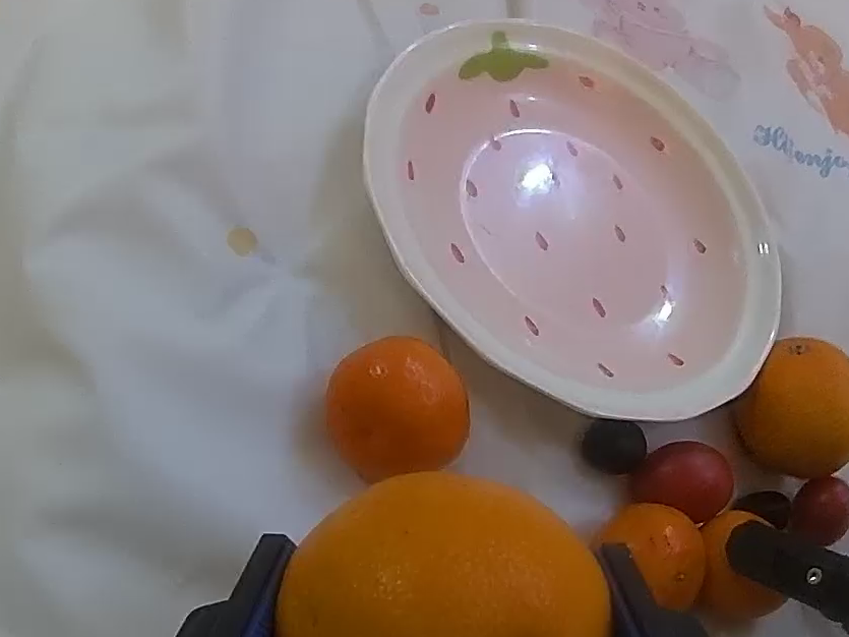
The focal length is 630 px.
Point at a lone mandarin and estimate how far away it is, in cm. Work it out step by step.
Location: (397, 409)
Opposite edges: (324, 422), (467, 392)
Size in the image = sqrt((467 - 324)^2 + (422 - 392)^2) = 146 px
Real size ≈ 4.2 cm
Depth = focal length * real size / size in the image = 630 * 4.2 / 146 = 18.1 cm
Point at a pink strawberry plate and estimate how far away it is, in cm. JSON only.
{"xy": [569, 230], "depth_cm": 26.1}
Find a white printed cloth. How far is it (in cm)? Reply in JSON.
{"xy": [132, 199], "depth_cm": 18.4}
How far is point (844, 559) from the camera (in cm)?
15.7
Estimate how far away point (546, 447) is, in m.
0.219
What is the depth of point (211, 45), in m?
0.207
